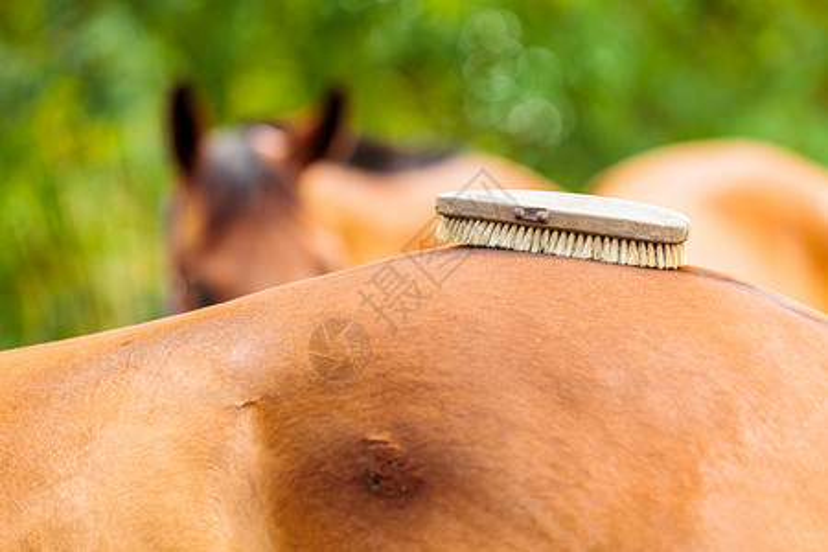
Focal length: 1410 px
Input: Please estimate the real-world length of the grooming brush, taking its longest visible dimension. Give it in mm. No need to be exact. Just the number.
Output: 190
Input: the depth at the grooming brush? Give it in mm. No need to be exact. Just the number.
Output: 1058
